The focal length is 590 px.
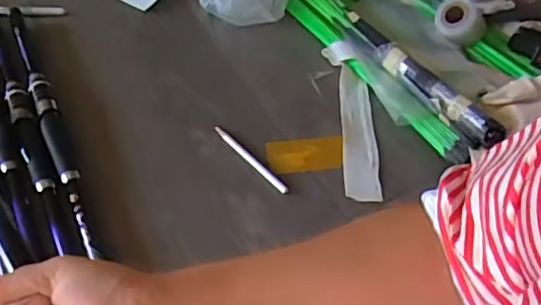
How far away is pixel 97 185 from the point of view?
64.7 cm

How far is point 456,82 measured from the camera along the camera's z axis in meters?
0.73

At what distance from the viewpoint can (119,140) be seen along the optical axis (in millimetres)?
698

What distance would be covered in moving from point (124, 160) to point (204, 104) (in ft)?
0.44

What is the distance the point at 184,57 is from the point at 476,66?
0.38 metres

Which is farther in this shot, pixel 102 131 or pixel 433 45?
pixel 433 45

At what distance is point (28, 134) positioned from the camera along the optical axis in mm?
679

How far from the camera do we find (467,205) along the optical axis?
1.130ft

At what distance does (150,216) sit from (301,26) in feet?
1.27

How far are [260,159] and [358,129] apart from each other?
12.5 cm

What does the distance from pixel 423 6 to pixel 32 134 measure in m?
0.57

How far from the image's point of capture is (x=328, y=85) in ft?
2.60

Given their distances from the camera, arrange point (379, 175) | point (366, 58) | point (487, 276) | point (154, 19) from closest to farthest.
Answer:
point (487, 276)
point (379, 175)
point (366, 58)
point (154, 19)

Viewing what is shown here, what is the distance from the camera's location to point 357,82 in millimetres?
791

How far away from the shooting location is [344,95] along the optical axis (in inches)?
31.04

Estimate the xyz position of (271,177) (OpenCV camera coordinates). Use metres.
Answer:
(0.001, 0.028, 0.673)

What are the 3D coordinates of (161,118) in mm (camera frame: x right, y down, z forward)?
(-136, -42, 732)

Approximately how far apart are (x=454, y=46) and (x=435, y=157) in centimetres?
20.2

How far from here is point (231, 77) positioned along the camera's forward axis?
31.34 inches

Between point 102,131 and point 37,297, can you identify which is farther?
point 102,131

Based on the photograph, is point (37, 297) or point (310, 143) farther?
point (310, 143)

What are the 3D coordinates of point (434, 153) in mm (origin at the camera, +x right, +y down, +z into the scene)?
(189, 1, 694)

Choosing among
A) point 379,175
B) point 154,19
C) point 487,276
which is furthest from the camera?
point 154,19
